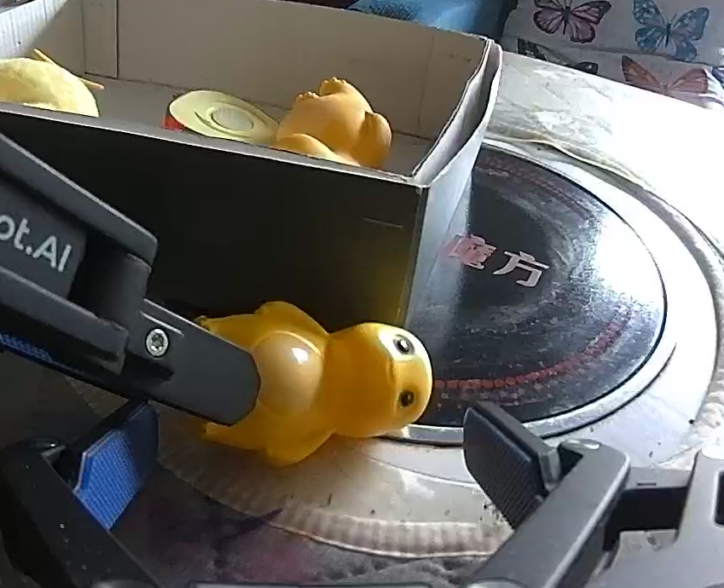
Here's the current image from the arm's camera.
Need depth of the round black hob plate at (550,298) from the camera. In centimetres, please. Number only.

25.3

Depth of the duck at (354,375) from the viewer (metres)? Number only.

0.162

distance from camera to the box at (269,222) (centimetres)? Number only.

19.0

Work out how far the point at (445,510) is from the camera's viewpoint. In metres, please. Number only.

0.168

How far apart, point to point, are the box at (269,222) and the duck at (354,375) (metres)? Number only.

0.057

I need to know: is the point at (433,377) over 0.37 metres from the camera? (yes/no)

no

